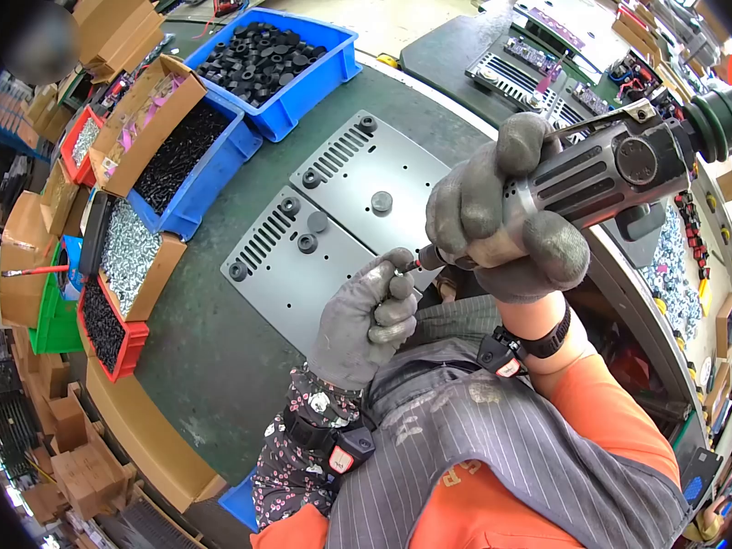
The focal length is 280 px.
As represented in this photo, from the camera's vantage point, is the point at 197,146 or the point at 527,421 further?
the point at 197,146

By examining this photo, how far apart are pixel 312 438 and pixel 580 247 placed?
10.71 inches

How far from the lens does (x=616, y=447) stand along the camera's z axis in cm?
12.5

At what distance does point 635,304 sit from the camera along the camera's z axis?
34.1 centimetres

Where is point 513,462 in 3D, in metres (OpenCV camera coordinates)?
(0.121, 0.156, 0.171)

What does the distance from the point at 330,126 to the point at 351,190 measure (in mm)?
125

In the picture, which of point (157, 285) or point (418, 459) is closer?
point (418, 459)

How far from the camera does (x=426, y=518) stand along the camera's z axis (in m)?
0.16

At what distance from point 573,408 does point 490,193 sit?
23.8 cm

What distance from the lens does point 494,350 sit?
9.43 inches

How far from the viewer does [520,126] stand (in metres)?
0.10

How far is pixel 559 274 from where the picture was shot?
0.332 feet

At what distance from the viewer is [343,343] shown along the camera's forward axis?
0.23m

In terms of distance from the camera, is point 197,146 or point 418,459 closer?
point 418,459

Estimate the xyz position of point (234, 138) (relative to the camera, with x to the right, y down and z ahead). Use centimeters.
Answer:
(-18.2, -18.6, 32.3)

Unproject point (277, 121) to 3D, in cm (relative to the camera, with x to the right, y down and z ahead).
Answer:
(-13.0, -22.1, 35.1)

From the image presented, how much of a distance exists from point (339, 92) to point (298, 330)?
365 millimetres

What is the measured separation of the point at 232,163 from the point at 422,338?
0.45m

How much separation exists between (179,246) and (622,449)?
57.9cm

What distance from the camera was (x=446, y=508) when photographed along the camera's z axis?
16.3 centimetres

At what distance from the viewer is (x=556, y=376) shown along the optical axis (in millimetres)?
242
